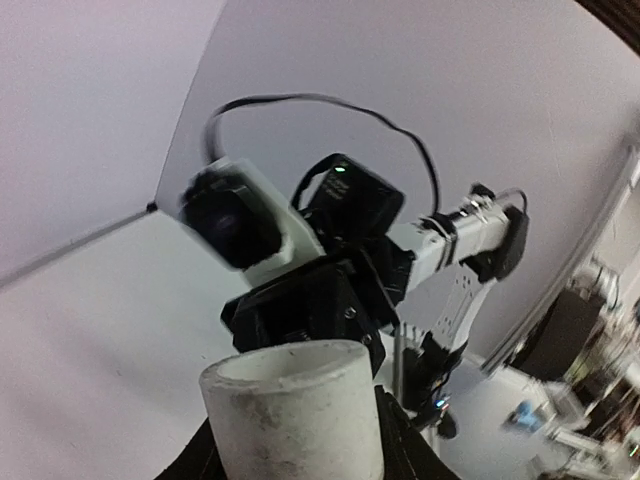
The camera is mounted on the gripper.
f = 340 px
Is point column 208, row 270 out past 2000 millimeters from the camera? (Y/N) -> N
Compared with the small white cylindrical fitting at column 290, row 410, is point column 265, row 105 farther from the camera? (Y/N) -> Y
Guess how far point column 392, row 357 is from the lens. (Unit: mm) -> Roughly 743 millimeters
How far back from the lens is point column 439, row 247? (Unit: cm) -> Roughly 34.3 centimeters
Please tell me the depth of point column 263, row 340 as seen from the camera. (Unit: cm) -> Roughly 17.7 centimeters
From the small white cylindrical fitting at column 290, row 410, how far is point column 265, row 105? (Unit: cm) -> Roughly 77.2 centimeters
